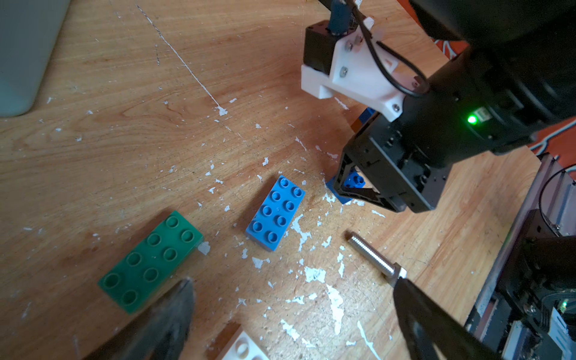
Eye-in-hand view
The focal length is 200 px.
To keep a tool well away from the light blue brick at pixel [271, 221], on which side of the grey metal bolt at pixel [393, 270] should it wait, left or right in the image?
Right
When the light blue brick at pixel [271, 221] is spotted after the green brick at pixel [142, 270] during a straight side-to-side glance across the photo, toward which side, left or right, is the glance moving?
Right
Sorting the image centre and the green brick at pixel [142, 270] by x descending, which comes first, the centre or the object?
The centre
